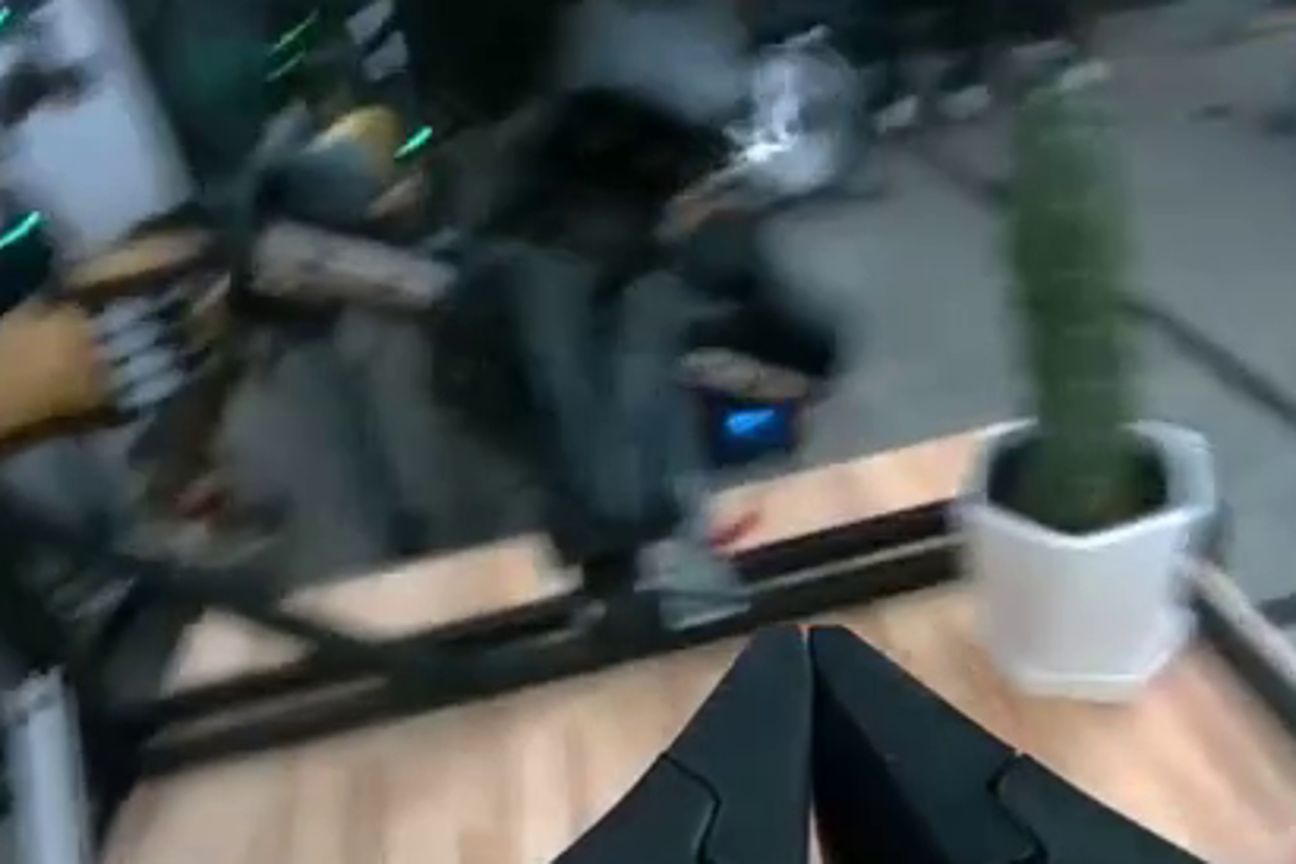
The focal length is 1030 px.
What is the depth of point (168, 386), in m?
1.78
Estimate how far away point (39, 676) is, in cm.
64.6
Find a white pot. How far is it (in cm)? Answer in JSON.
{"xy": [1083, 594], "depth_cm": 57.8}
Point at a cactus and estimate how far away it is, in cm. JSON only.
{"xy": [1073, 493], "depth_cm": 58.8}
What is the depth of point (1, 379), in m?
1.87
